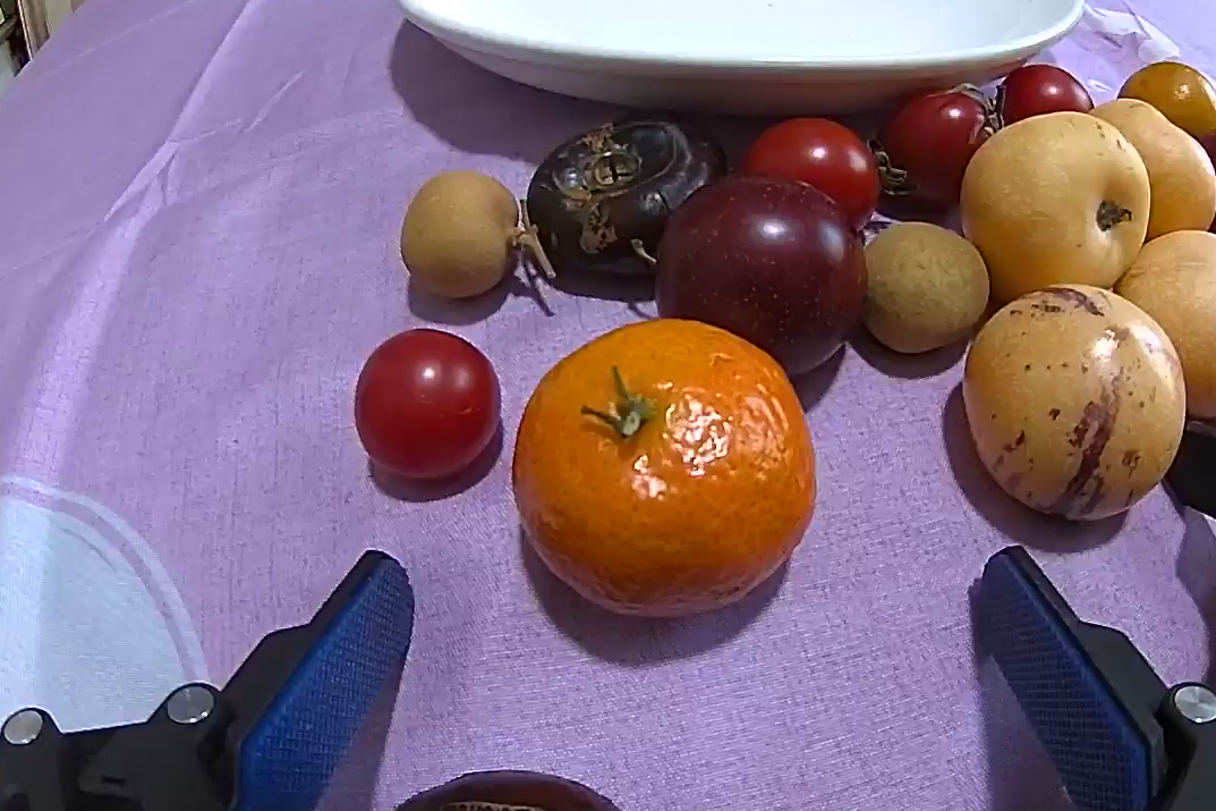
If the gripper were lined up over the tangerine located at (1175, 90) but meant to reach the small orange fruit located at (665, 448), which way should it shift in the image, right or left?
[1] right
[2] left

2

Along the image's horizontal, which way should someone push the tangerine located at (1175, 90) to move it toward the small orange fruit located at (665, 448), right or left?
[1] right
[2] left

2

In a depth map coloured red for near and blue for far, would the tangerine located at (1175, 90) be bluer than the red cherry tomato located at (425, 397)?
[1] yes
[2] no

1

